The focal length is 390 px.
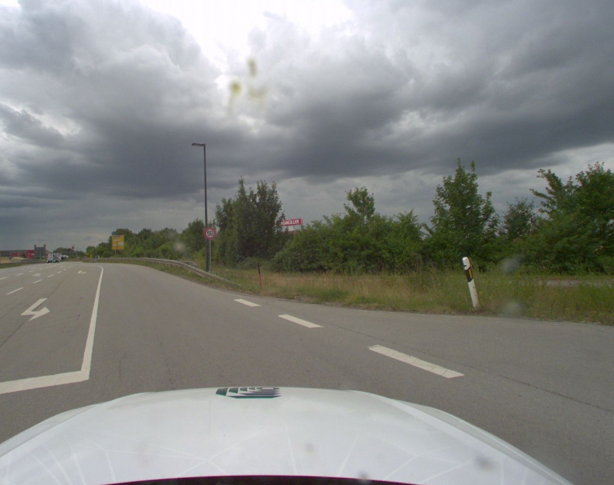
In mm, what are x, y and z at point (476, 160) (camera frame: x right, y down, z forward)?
(7921, -3908, 20435)

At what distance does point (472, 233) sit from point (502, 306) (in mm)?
11150

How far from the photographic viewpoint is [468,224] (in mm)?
19442

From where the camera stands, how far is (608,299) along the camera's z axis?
854cm

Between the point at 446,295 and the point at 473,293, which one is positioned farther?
the point at 446,295

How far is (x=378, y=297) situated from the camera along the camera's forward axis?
10.5 m

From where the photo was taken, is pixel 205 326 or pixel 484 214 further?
pixel 484 214

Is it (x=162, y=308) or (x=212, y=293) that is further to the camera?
(x=212, y=293)

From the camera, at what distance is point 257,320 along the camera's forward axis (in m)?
7.76

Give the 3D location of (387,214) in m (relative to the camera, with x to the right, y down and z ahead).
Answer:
(4.09, -1.48, 21.91)

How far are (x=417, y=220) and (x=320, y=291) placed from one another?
10747mm

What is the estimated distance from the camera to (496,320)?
7.27 meters

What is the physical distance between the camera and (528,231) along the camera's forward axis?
19.4 metres

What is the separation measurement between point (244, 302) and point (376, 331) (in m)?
4.66

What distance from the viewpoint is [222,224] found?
3271 cm

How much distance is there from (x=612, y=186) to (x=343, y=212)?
35.0 ft

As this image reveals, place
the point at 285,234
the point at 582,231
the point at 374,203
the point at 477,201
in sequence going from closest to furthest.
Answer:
the point at 582,231 → the point at 477,201 → the point at 374,203 → the point at 285,234

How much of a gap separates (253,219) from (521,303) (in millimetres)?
18885

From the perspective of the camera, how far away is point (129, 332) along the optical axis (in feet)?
22.2

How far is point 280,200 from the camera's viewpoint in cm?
2630

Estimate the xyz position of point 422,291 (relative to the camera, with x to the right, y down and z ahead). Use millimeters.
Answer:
(2942, 1277, 10943)

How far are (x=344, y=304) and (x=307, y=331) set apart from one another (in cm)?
312

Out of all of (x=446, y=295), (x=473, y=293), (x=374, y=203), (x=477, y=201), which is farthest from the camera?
(x=374, y=203)
